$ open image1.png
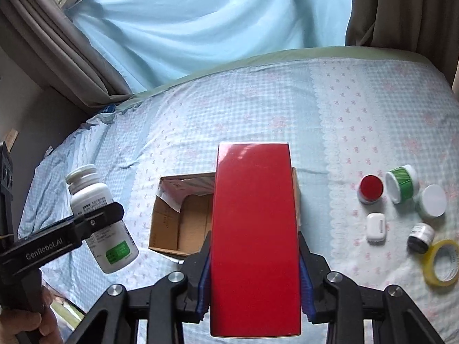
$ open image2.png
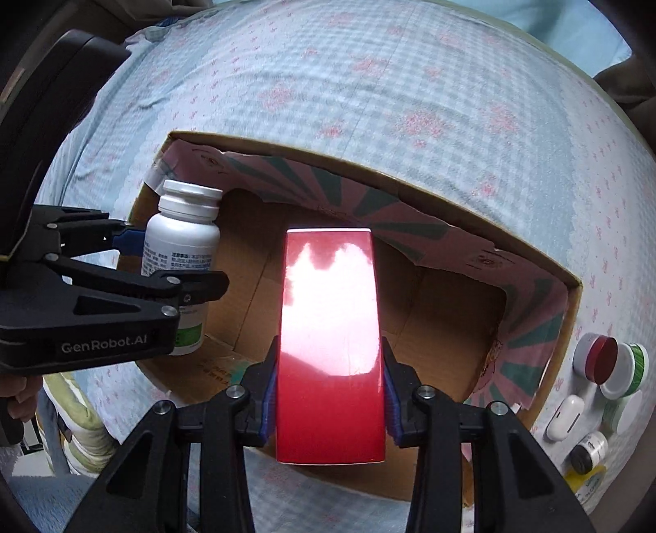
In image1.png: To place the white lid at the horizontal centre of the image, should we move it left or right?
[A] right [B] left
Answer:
B
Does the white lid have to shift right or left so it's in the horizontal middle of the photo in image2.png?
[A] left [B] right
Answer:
B
